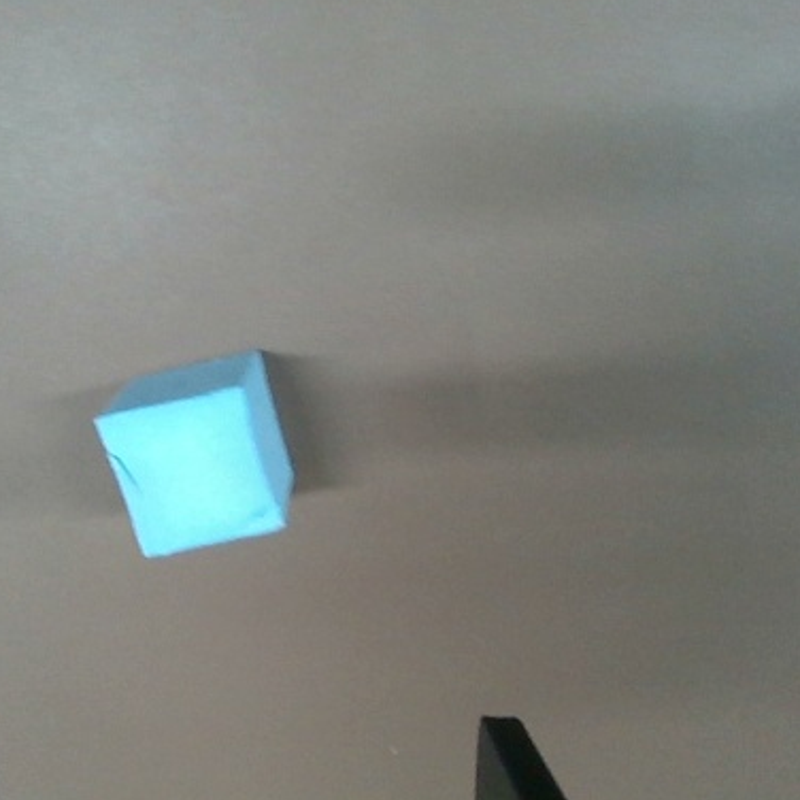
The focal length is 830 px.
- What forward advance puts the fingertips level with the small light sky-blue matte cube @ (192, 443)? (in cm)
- 15.7 cm
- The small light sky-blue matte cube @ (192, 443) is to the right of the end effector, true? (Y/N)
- N
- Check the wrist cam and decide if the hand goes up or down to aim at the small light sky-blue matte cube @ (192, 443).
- up
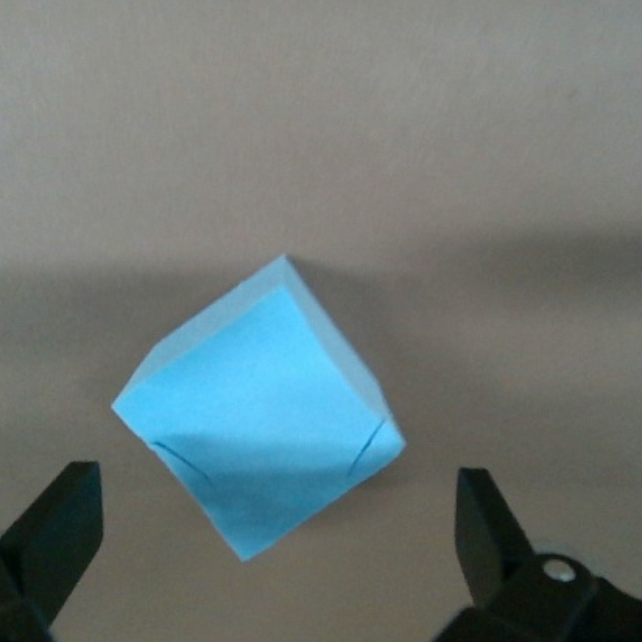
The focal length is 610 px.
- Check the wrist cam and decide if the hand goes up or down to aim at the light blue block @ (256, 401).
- up
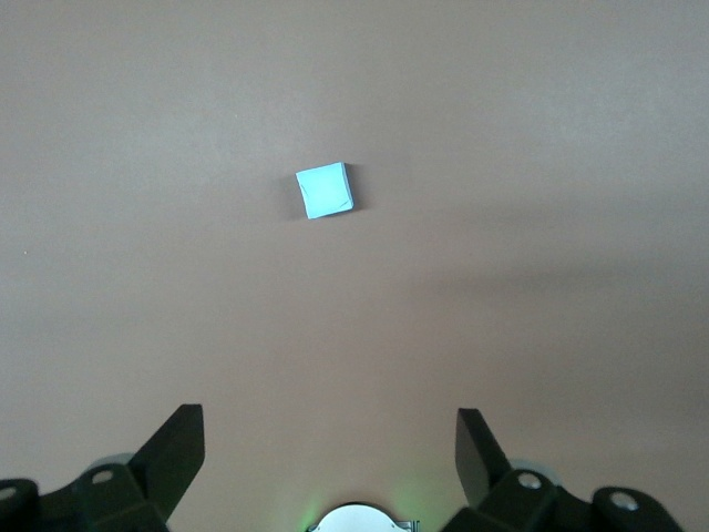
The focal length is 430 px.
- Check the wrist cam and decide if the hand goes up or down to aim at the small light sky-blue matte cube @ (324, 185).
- up
